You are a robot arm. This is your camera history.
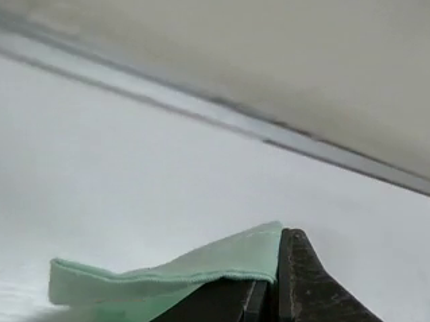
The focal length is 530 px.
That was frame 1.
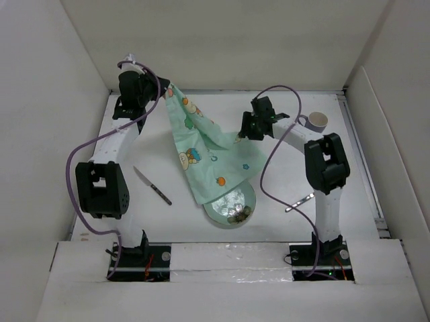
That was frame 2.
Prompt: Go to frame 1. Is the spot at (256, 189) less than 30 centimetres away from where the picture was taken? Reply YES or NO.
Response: NO

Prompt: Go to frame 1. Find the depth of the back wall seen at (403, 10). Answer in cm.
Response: 42.5

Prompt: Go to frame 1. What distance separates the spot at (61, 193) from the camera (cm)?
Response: 40.7

